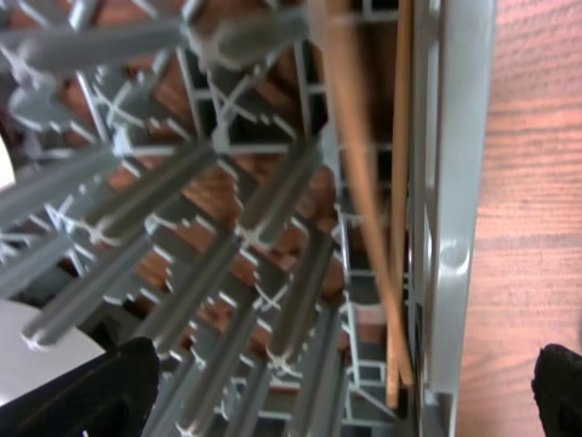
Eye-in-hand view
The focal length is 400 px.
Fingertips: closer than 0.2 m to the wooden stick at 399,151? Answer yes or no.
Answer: yes
